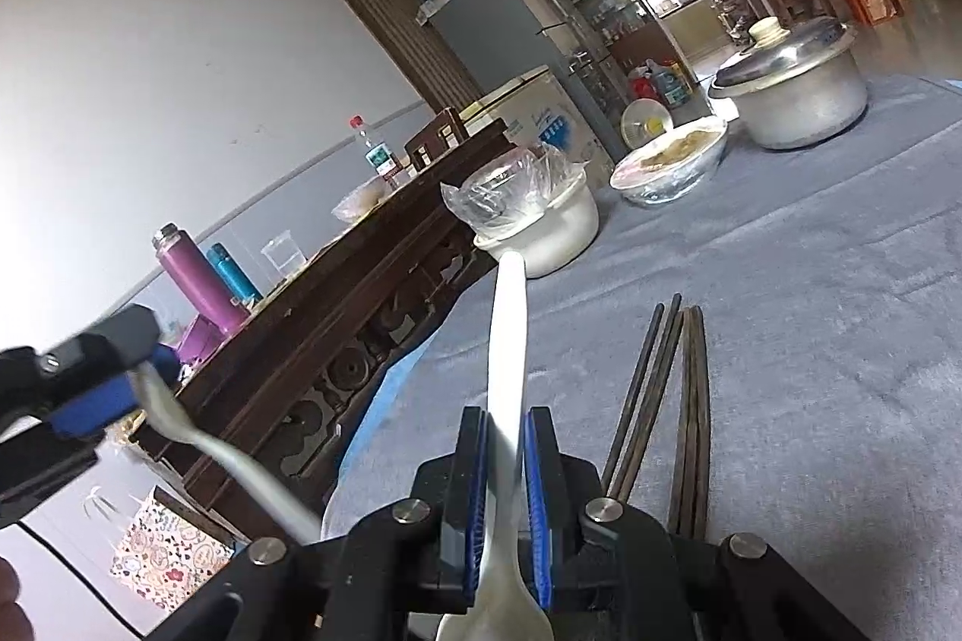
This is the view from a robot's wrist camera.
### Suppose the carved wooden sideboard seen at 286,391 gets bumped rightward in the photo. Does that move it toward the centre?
Yes

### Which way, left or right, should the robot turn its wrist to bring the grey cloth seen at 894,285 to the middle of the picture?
Right

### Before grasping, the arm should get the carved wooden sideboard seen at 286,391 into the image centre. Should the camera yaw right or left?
Left

